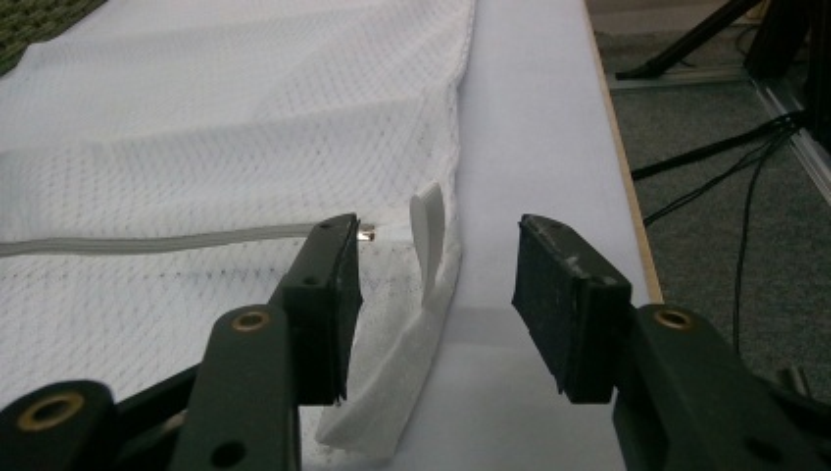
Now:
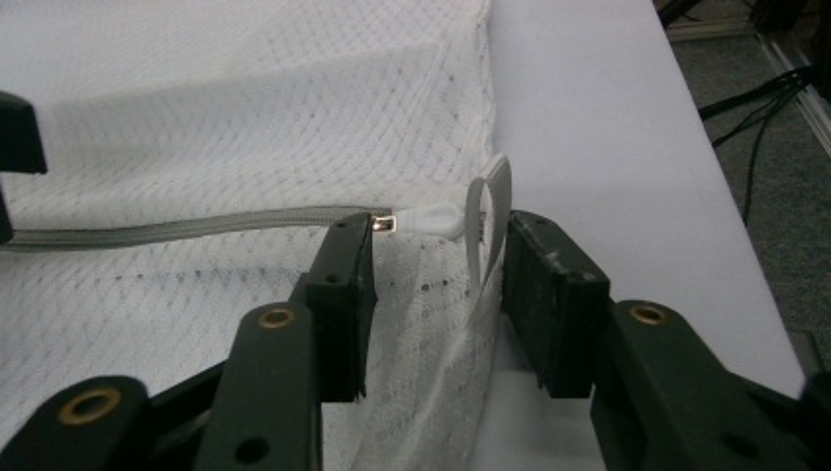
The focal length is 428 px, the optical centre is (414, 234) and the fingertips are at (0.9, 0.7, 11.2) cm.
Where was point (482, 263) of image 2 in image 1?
[441, 266]
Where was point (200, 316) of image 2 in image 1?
[225, 306]
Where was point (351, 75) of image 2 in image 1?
[350, 121]
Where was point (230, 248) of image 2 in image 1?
[248, 252]
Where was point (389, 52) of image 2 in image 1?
[380, 103]
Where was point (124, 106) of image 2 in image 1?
[169, 142]
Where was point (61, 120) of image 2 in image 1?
[118, 152]
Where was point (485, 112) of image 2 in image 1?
[451, 152]
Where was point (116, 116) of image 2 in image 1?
[162, 150]
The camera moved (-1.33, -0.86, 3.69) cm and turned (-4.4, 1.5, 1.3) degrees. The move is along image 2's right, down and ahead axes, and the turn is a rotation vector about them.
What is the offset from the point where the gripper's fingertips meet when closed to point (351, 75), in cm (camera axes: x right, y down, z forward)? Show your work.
In image 1: (350, 121)
Lens distortion: small
With the camera's turn undone = (350, 121) rotated by (4.4, -1.5, -1.3) degrees = (334, 86)
Disparity in x = 334 - 351 = -17 px
Pixels from centre = 334 - 414 = -80 px
Depth = (focal length * move right - pixels from centre * move ahead) / disparity = (428 * (-1.33) - (-80) * 3.69) / (-17) = (-569.24 - (-295.2)) / (-17) = -274.04 / (-17) = 16.1 cm
Right of the camera = (x - centre x) * depth / focal length = (351 - 414) * 16.1 / 428 = -2.4 cm
Down from the camera = (y - centre y) * depth / focal length = (75 - 234) * 16.1 / 428 = -6.0 cm
Offset = (right, down, depth) - fingertips = (-2.4, -6.0, 16.1) - (0.9, 0.7, 11.2) = (-3.3, -6.7, 4.9) cm
Is that point where the fingertips would close? no
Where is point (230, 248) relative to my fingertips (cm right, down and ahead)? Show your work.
In image 1: (248, 252)
Lens distortion: small
With the camera's turn undone = (248, 252) rotated by (4.4, -1.5, -1.3) degrees = (235, 223)
Disparity in y = 223 - 248 = -25 px
Pixels from centre = 223 - 234 = -11 px
Depth = (focal length * move down - pixels from centre * move ahead) / disparity = (428 * (-0.86) - (-11) * 3.69) / (-25) = (-368.08 - (-40.59)) / (-25) = -327.49 / (-25) = 13.1 cm
Right of the camera = (x - centre x) * depth / focal length = (230 - 414) * 13.1 / 428 = -5.6 cm
Down from the camera = (y - centre y) * depth / focal length = (248 - 234) * 13.1 / 428 = 0.4 cm
Offset = (right, down, depth) - fingertips = (-5.6, 0.4, 13.1) - (0.9, 0.7, 11.2) = (-6.5, -0.3, 1.9) cm
Is that point where the fingertips would close? no
